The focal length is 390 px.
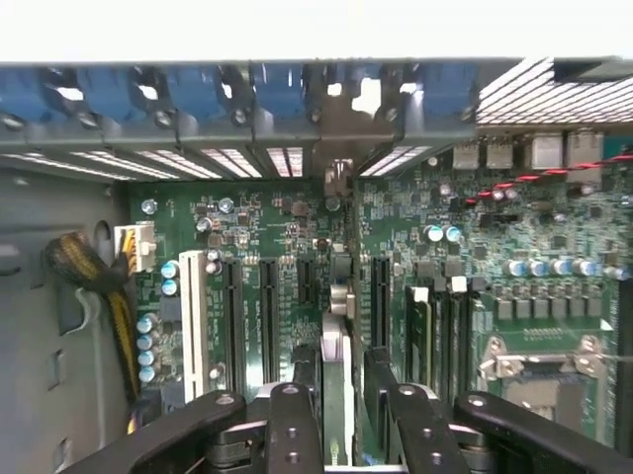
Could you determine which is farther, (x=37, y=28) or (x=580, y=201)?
(x=580, y=201)

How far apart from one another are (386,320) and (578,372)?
4.63 inches

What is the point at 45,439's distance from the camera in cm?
15.0

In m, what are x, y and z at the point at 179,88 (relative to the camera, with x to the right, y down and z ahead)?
(-0.031, -0.035, 0.089)

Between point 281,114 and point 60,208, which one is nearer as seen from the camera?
point 281,114

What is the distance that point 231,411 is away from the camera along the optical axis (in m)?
0.093

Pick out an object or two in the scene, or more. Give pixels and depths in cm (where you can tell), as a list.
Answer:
- processor socket (539, 385): 22.2 cm
- gpu (336, 346)

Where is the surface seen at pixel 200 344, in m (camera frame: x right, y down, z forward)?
(-0.061, 0.054, 0.205)

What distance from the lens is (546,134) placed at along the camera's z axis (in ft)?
0.612

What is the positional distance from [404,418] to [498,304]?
0.151 m

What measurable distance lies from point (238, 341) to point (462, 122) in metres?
0.161

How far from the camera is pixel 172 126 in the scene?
10.4 cm

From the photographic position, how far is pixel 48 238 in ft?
0.503

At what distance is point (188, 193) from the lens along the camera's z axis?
21.1 centimetres

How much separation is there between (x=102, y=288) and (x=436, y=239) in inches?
6.31

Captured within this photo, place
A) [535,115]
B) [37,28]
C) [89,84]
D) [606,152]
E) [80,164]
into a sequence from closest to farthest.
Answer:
[37,28] < [89,84] < [80,164] < [535,115] < [606,152]

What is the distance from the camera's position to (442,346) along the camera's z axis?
21.8 cm

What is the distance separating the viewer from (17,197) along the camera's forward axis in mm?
137
